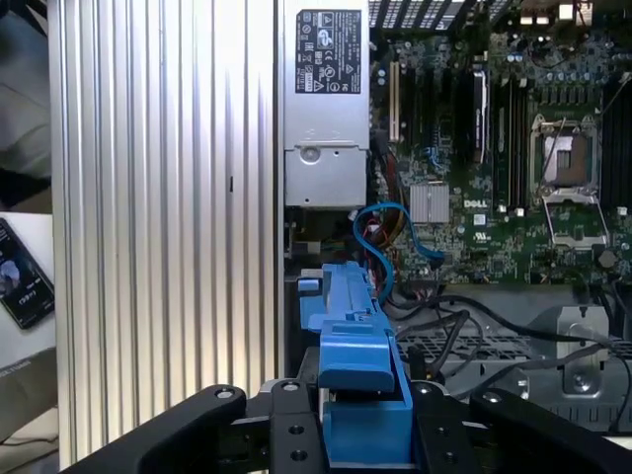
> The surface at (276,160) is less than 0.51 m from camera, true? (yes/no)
Yes.
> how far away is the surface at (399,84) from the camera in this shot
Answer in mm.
431 mm.
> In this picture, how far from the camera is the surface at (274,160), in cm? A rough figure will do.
30 cm.
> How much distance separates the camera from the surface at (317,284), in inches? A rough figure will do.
12 in.
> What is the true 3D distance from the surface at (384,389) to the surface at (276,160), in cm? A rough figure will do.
22 cm.
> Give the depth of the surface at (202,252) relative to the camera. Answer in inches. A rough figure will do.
18 in.
